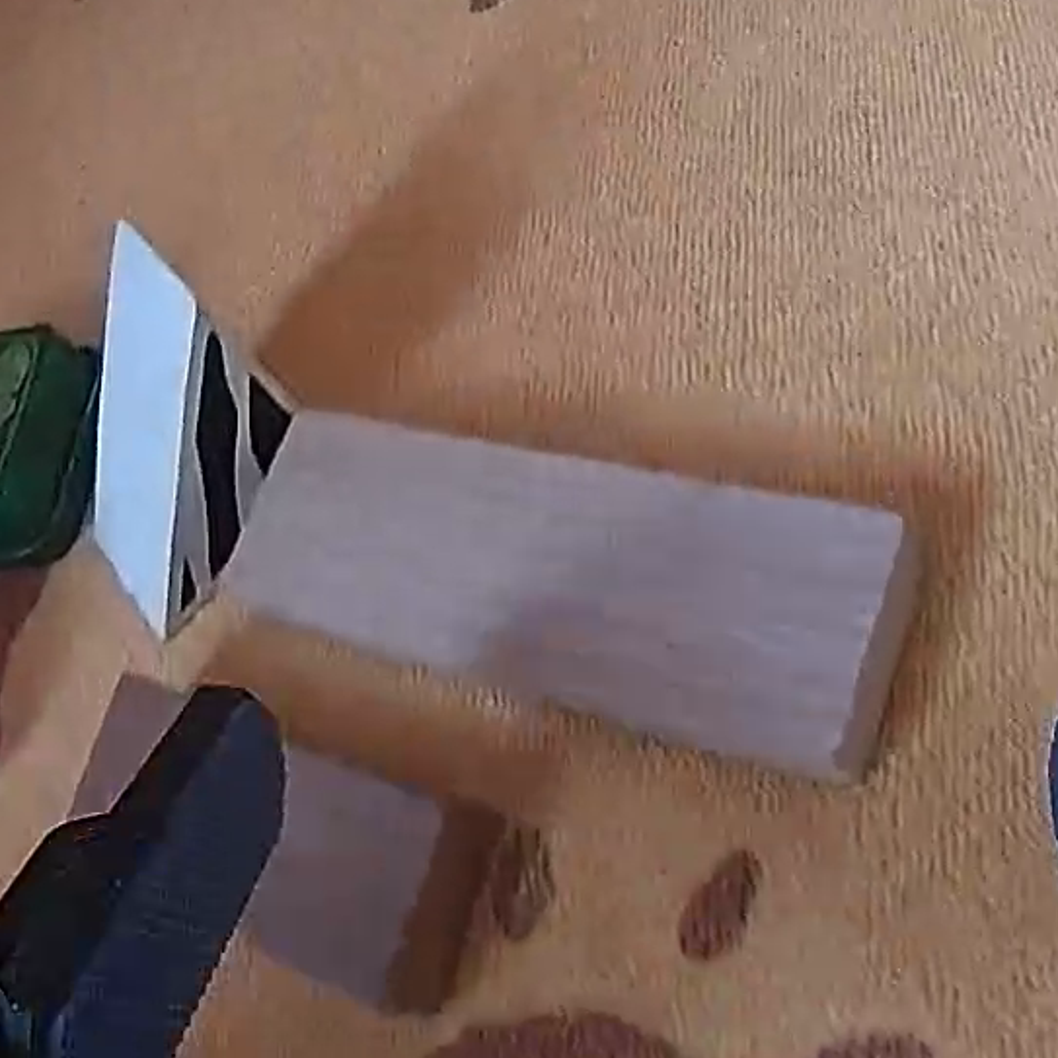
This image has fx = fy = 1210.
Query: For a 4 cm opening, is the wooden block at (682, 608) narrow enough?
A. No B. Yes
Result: B
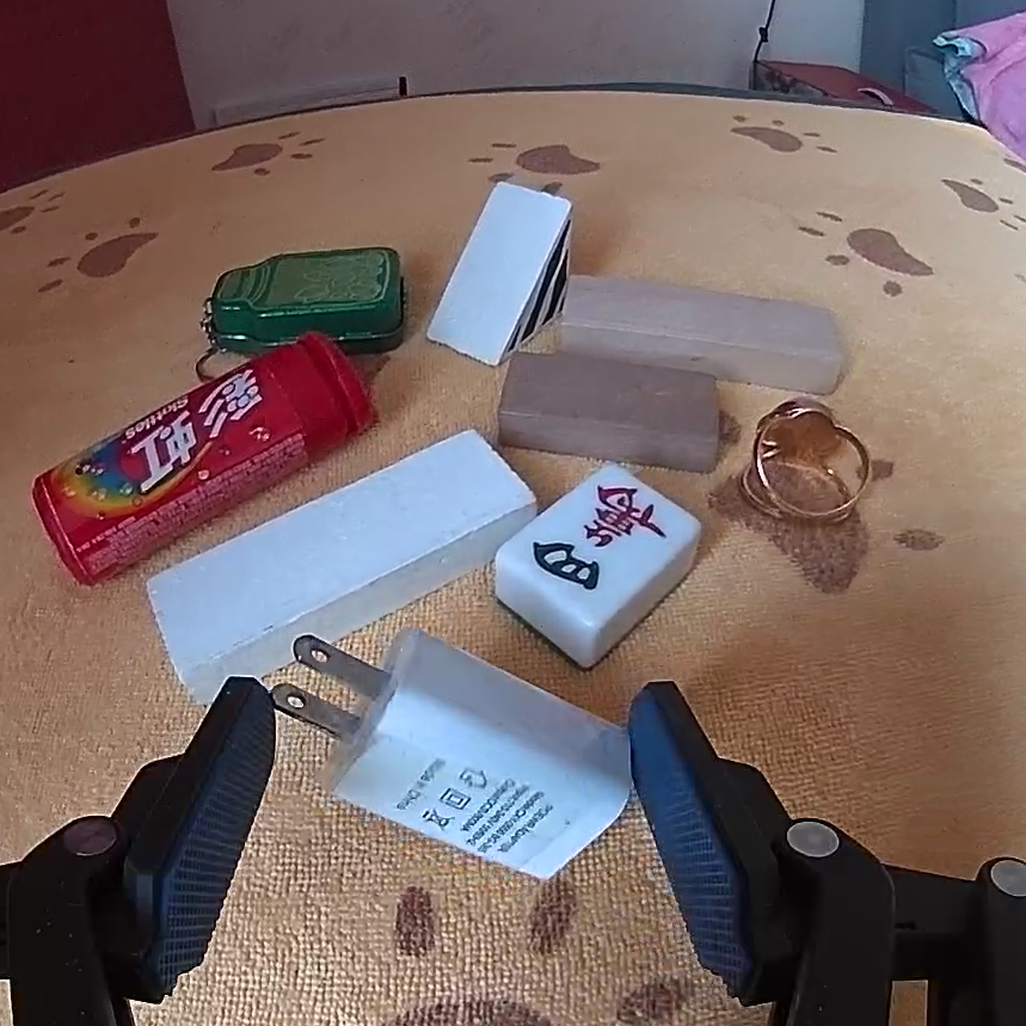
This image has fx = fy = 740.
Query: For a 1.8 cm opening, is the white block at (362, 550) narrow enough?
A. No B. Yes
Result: A
